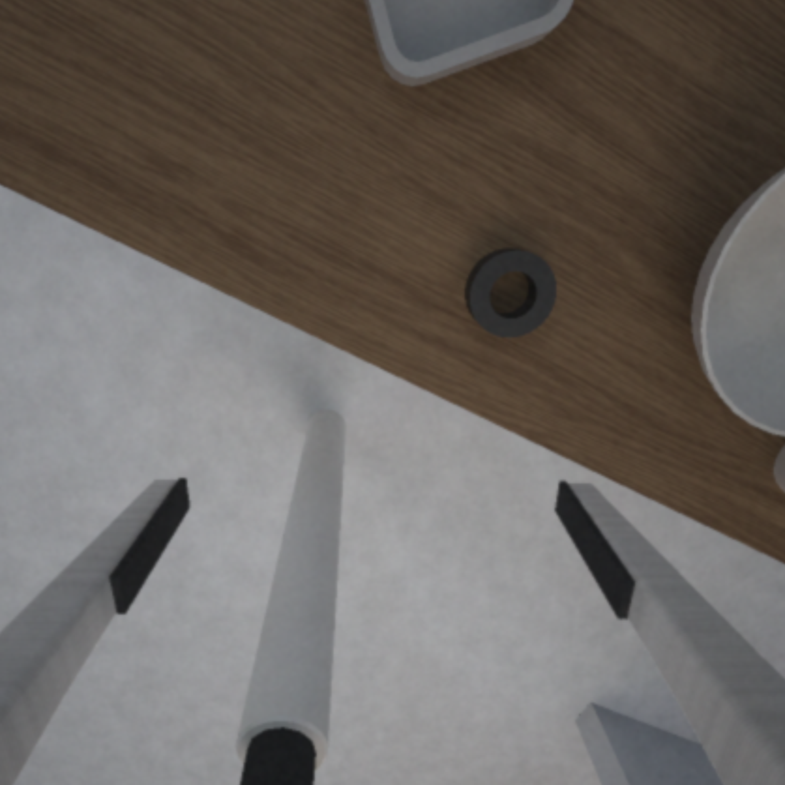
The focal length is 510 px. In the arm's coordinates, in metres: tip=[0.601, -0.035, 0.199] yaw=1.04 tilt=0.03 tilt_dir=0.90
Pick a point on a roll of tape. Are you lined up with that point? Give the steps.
Roll of tape: pixel (529, 308)
Spot straight below the gripper: (364, 317)
Offset right in the picture: about 0.114 m
Offset up in the picture: about 0.010 m
Picture right, in the arm's axes = (cos(yaw), sin(yaw)) = (cos(1.04), sin(1.04)) = (0.506, 0.862)
Picture up, in the arm's axes = (-sin(yaw), cos(yaw)) = (-0.862, 0.506)
Move = offset right * picture right + offset up * picture up = 0.114 * (0.506, 0.862) + 0.010 * (-0.862, 0.506) = (0.049, 0.103) m
New position = tip + move = (0.601, -0.035) + (0.049, 0.103) = (0.650, 0.068) m
Length of the move = sqrt(0.049^2 + 0.103^2) = 0.114 m
Lined up (within 0.02 m)? 0.114 >= 0.02, so no
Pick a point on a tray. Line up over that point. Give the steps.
Tray: pixel (459, 2)
Spot straight below the gripper: (364, 317)
Offset right in the picture: about 0.056 m
Offset up in the picture: about 0.187 m
Picture right, in the arm's axes = (cos(yaw), sin(yaw)) = (cos(1.04), sin(1.04)) = (0.506, 0.862)
Picture up, in the arm's axes = (-sin(yaw), cos(yaw)) = (-0.862, 0.506)
Move = offset right * picture right + offset up * picture up = 0.056 * (0.506, 0.862) + 0.187 * (-0.862, 0.506) = (-0.133, 0.143) m
New position = tip + move = (0.601, -0.035) + (-0.133, 0.143) = (0.468, 0.108) m
Length of the move = sqrt((-0.133)^2 + 0.143^2) = 0.195 m
Lined up already (within 0.02 m)? 0.195 >= 0.02, so no
